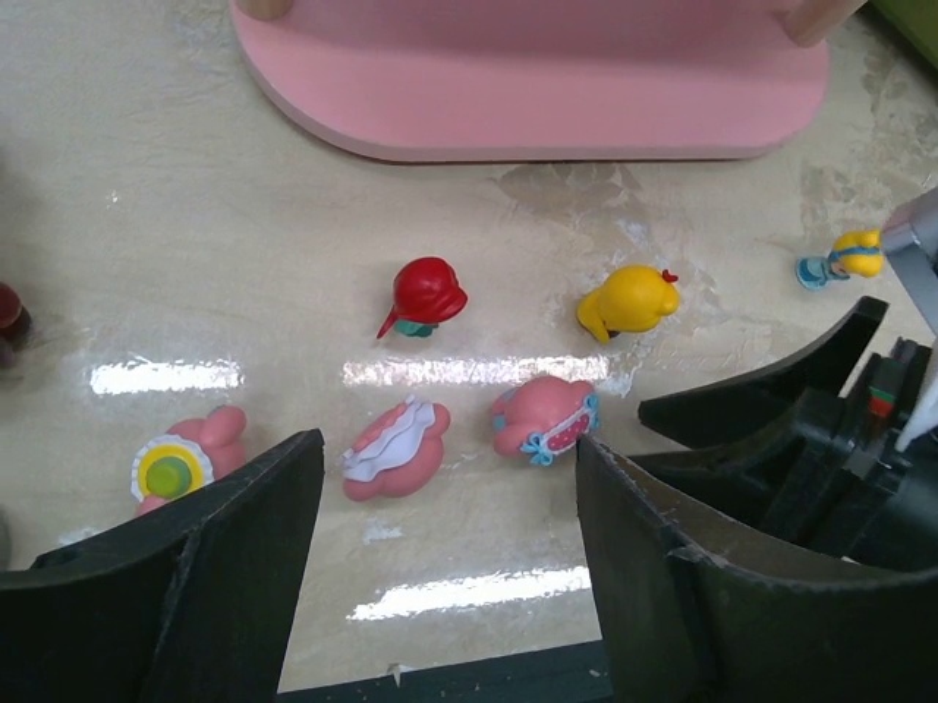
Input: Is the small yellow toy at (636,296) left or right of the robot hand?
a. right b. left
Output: a.
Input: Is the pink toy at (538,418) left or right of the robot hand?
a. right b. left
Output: a.
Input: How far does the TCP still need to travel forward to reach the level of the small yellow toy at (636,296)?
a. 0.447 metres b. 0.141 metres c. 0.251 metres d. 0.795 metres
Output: b.
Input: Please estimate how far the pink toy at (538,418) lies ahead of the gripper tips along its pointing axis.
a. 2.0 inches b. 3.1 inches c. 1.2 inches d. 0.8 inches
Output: b.
